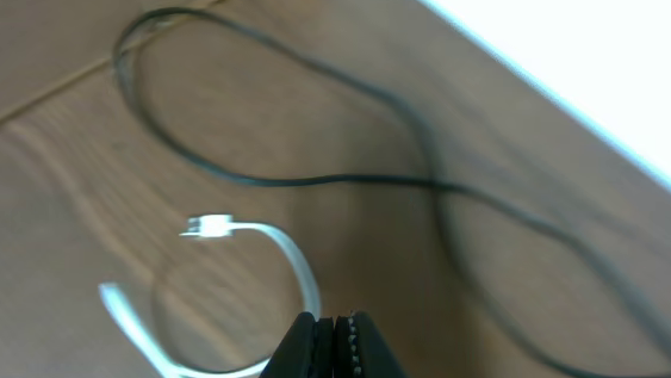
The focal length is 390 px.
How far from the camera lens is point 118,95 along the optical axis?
11.18 inches

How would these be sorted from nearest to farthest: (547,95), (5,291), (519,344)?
(5,291) → (519,344) → (547,95)

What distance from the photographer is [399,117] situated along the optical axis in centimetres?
32.5

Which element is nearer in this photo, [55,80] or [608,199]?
[55,80]

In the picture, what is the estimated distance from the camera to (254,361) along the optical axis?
0.226m

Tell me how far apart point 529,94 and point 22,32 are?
424mm

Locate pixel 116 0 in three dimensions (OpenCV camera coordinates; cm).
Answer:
(-17.8, -15.3, 31.4)

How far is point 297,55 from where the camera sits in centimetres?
33.3

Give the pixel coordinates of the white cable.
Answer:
(290,251)

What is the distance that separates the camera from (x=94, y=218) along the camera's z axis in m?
0.244

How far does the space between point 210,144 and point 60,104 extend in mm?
109

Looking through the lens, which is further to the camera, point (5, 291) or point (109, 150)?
point (109, 150)

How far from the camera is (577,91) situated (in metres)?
0.350

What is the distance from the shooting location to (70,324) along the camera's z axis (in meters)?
0.216

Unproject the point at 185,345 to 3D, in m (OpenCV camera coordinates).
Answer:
(-0.088, 0.091, 0.223)

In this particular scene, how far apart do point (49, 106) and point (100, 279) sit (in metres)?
0.134

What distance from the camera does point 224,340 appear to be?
0.228 meters

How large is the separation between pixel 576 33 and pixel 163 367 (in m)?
0.391
